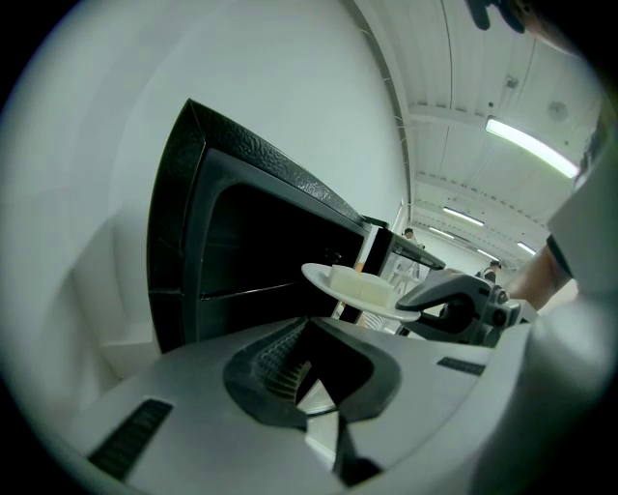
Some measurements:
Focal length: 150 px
**Question:** Give the depth of the surface at (280, 192) relative to the camera. Give it in cm. Digits only.
**Answer:** 10.7

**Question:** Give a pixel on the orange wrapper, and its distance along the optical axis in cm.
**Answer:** can't see any orange wrapper

**Question:** Is the plate more than 20 centimeters from where the picture was taken?
**Answer:** no

